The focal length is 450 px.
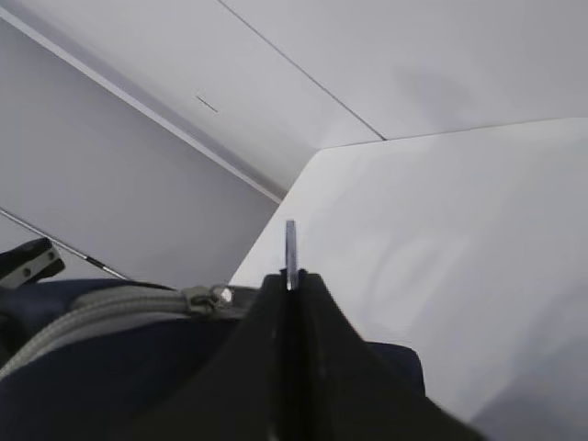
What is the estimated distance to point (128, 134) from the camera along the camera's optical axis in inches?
45.36

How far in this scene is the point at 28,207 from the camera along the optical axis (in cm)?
107.6

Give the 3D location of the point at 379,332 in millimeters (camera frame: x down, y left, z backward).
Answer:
(105, -68, -369)

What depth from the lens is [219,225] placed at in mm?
1257

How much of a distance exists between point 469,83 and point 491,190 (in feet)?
0.30

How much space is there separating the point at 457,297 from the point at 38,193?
105.8cm

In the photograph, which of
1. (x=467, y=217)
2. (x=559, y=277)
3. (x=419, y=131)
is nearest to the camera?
(x=559, y=277)

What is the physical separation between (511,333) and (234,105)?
0.58m

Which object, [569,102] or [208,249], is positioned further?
[208,249]

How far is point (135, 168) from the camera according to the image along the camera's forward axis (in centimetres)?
116.3

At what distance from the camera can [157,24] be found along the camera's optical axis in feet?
2.06

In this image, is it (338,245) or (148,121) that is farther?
(148,121)

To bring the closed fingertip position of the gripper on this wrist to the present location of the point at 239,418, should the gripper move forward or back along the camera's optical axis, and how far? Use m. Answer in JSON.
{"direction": "back", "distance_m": 0.061}

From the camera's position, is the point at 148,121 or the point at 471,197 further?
the point at 148,121

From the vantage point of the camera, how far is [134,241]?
1169 mm

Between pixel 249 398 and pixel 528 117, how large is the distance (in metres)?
0.38

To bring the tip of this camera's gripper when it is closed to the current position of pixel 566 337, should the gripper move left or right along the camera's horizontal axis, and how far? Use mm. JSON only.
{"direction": "right", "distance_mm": 145}

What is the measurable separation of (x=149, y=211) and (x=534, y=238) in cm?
103.7

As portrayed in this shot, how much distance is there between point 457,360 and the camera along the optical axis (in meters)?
0.29

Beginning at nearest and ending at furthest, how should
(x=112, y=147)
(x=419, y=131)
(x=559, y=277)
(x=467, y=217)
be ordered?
(x=559, y=277)
(x=467, y=217)
(x=419, y=131)
(x=112, y=147)

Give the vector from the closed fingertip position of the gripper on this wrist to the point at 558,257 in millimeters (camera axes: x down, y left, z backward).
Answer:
(7, -158, -152)

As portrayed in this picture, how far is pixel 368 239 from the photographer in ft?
1.50

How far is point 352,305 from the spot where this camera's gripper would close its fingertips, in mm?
310

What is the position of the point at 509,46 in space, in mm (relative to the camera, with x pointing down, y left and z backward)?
(-109, -148, -315)

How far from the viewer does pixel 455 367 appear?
0.950 feet

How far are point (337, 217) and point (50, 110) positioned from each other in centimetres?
86.8

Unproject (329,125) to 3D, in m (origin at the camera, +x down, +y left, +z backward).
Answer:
(-0.106, -0.045, -0.611)
